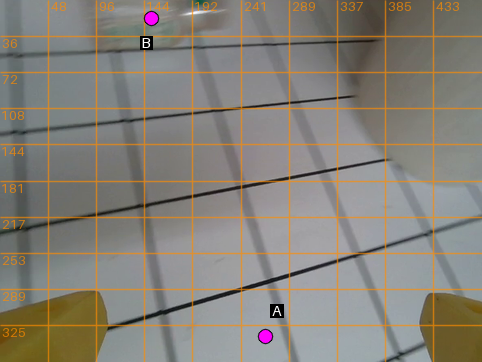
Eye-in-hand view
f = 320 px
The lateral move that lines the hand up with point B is 12.3cm to the left.
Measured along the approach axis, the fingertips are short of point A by 12.8cm.
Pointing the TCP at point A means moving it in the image down.
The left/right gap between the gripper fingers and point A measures 0.3cm to the right.
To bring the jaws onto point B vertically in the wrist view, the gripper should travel 8.6cm up.
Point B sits 35.5cm from the camera.
